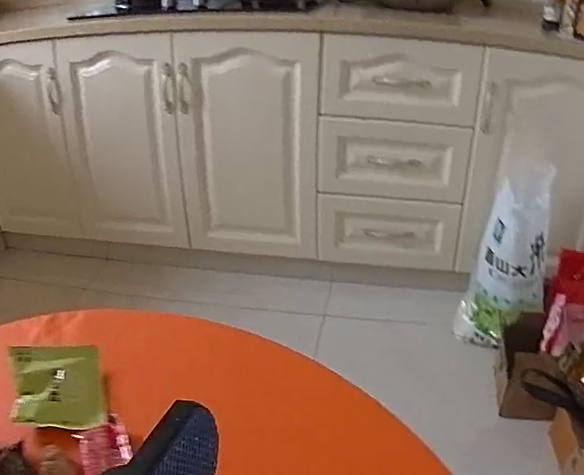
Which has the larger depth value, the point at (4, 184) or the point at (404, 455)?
the point at (4, 184)
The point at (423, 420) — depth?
approx. 1.21 metres
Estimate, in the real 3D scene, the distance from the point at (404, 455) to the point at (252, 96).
approx. 1.33 metres
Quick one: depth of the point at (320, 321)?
approx. 1.53 metres
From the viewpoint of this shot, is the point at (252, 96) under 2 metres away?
yes
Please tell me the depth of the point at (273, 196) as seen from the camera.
approx. 1.68 metres
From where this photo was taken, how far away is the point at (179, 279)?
approx. 1.74 metres
